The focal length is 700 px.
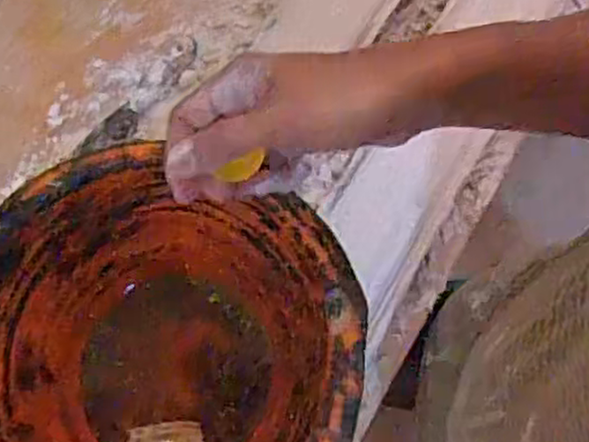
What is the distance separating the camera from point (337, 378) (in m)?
0.427

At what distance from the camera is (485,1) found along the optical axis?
0.723 metres

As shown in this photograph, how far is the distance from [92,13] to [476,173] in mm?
431

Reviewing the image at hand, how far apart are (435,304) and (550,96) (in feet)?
1.063

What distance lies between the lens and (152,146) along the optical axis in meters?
0.464

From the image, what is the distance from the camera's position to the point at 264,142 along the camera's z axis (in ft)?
1.148

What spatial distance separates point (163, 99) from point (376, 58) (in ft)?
1.333

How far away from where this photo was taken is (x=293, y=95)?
346mm

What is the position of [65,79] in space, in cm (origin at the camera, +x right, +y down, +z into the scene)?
(-23.8, -14.7, 70.8)

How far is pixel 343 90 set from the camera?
348 mm

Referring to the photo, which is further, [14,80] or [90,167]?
[14,80]

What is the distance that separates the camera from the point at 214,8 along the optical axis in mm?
734

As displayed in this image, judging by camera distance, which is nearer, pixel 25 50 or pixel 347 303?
pixel 347 303

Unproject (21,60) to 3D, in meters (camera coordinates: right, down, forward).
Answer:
(-0.287, -0.169, 0.712)

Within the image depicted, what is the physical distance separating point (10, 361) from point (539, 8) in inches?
23.89

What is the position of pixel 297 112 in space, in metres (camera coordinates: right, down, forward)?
(0.001, -0.055, 0.347)

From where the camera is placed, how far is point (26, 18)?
2.363 feet

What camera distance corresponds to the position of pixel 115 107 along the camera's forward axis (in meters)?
0.712

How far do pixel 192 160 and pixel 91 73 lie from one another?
1.356ft

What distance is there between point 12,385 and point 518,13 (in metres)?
0.597
